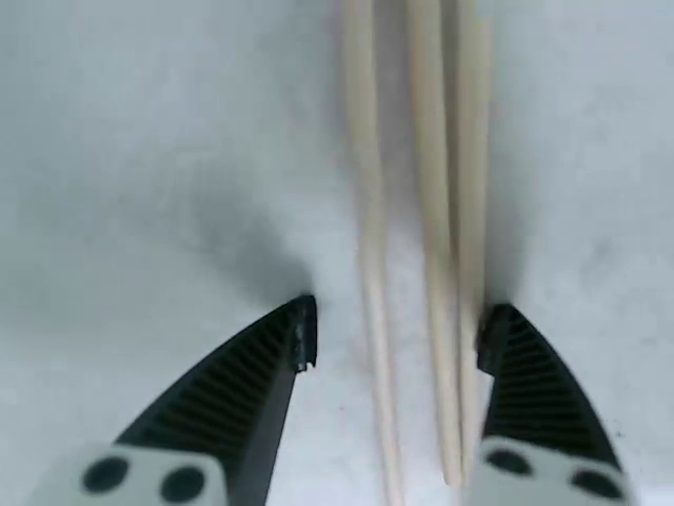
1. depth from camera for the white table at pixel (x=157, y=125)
~10.4 centimeters
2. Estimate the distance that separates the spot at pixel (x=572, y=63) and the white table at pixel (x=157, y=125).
~8.7 centimeters
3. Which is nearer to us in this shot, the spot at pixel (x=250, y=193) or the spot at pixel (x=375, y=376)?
the spot at pixel (x=250, y=193)
